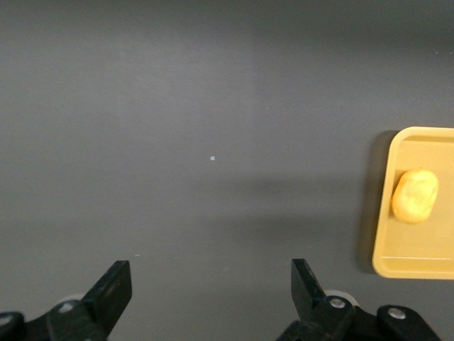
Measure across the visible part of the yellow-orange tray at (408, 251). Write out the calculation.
Actual span ≈ 26.6 cm
Opposite edges: (413, 126), (413, 278)
Span in the image = 278 − 126 = 152 px
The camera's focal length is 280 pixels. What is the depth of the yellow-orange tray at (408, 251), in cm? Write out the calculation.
Distance = focal length × actual span ÷ span in the image = 280 × 26.6 ÷ 152 = 49.0 cm
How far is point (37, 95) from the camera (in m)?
0.433
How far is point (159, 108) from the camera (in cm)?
44.3
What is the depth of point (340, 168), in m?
0.469
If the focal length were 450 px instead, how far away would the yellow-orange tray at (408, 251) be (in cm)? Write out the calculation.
Distance = focal length × actual span ÷ span in the image = 450 × 26.6 ÷ 152 = 78.8 cm
